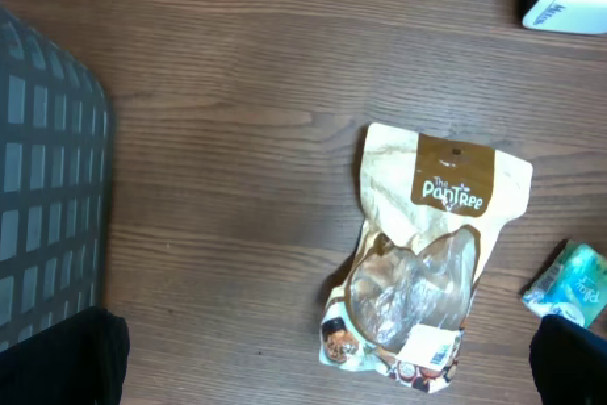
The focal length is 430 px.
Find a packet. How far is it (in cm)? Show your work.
Location: (443, 187)
Edge pixels: (396, 380), (453, 142)
Apparent span = √((453 - 396)² + (380 - 142)²) = 245 px
Physical span ≈ 21.3 cm
Distance = focal length × physical span / apparent span = 430 × 21.3 / 245 = 37.4 cm
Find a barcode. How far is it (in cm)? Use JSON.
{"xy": [440, 354], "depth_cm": 37.3}
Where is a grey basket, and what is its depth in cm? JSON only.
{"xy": [8, 117], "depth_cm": 22.4}
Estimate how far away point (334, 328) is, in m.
0.362
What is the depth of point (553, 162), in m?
0.398
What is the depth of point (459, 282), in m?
0.378
